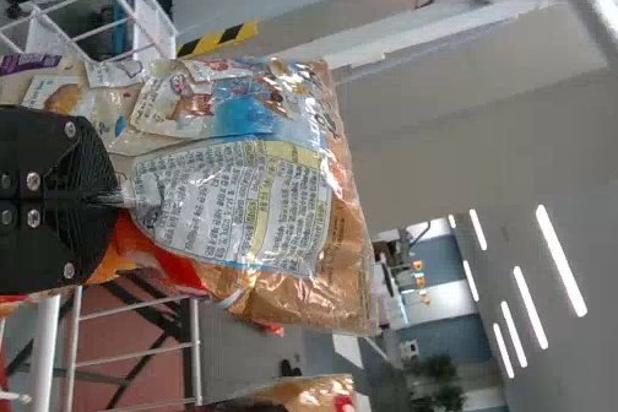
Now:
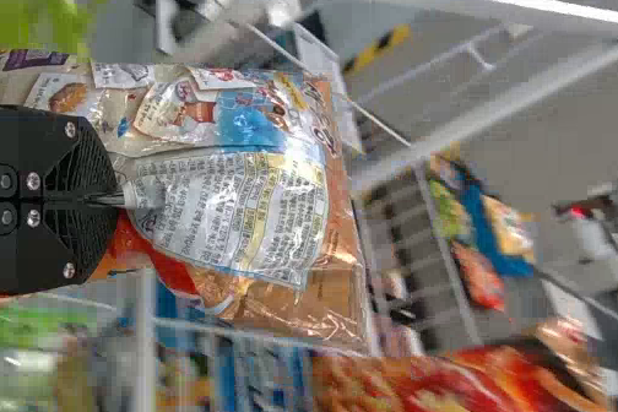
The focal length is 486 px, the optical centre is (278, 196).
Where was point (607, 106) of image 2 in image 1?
[414, 155]
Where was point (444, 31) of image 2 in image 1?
[290, 41]
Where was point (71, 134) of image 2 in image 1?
on the gripper
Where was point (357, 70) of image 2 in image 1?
[195, 56]
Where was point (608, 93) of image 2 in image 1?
[418, 144]
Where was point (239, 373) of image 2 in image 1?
out of view
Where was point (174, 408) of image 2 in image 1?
out of view
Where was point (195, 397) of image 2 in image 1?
out of view
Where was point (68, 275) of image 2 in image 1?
on the gripper
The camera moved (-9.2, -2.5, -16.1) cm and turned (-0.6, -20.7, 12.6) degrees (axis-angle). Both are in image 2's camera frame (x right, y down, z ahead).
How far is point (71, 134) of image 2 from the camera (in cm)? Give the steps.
Same point in image 1: it moves with the camera, so can't triangulate
Depth by eye: about 14.5 cm
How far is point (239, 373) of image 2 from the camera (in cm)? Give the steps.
Same point in image 1: out of view, so can't triangulate
Depth by eye: about 40.8 cm
